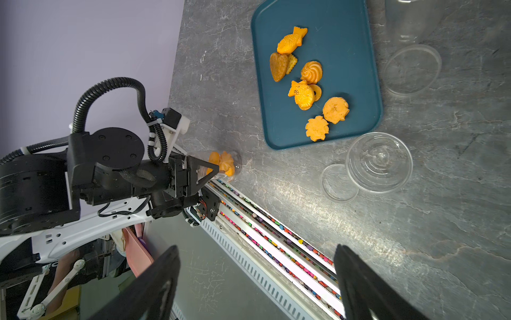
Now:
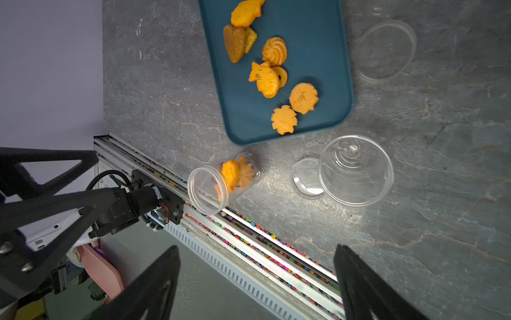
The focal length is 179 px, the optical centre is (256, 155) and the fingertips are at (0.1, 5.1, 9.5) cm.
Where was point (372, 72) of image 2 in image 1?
[400, 88]
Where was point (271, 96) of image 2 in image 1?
[306, 108]
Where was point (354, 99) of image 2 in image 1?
[382, 110]
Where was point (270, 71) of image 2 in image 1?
[306, 87]
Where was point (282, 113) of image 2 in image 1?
[315, 122]
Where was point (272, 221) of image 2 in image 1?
[301, 224]
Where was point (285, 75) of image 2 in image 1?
[320, 91]
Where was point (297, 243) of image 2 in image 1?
[324, 248]
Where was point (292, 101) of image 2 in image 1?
[325, 112]
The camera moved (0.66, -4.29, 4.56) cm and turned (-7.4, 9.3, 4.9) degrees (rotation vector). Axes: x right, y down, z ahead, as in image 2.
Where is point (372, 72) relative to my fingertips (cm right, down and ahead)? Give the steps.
Same point in image 1: (400, 88)
Lens distortion: small
Corrected for the turn = (400, 88) rotated by (7.4, -9.3, -4.9) degrees = (357, 59)
Shift in x = 357 - 372 = -15 px
Pixels from centre = 357 - 256 = 101 px
Depth = (focal length * move right - pixels from centre * move ahead) / shift = (179 * 0.66 - 101 * 4.56) / (-15) = (118.14 - 460.56) / (-15) = -342.42 / (-15) = 22.8 cm
Right of the camera: about 14.7 cm
Down from the camera: about -9.9 cm
From the fingertips = (right, down, depth) - fingertips = (14.7, -9.9, 22.8) - (0.1, 5.1, 9.5) = (14.6, -15.0, 13.3) cm
Between the fingers? no
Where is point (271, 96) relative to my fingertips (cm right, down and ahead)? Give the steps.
Same point in image 1: (306, 108)
Lens distortion: small
Corrected for the turn = (306, 108) rotated by (7.4, -9.3, -4.9) degrees = (272, 81)
Shift in y = 81 - 96 = -15 px
Pixels from centre = 81 - 155 = -74 px
Depth = (focal length * move down - pixels from centre * move ahead) / shift = (179 * (-4.29) - (-74) * 4.56) / (-15) = (-767.91 - (-337.44)) / (-15) = -430.47 / (-15) = 28.7 cm
Right of the camera: about 2.4 cm
Down from the camera: about -8.7 cm
From the fingertips = (right, down, depth) - fingertips = (2.4, -8.7, 28.7) - (0.1, 5.1, 9.5) = (2.3, -13.8, 19.2) cm
Between the fingers? no
